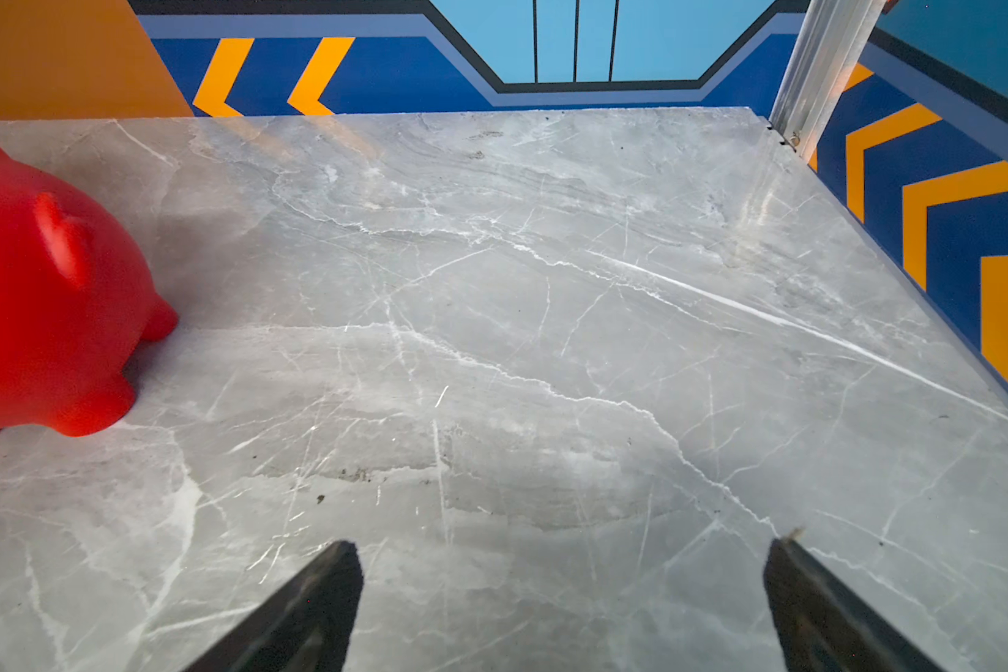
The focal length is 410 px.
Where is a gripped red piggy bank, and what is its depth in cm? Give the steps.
Position in the image: (76, 304)
Endpoints: (83, 193), (83, 435)
Size in pixels = 435 - 193 = 242 px
Real size ≈ 9.7 cm
Depth = focal length × real size / size in pixels = 410 × 9.7 / 242 = 16.4 cm
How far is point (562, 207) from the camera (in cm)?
29.9
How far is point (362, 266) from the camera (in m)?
0.255
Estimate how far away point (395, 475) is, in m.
0.176
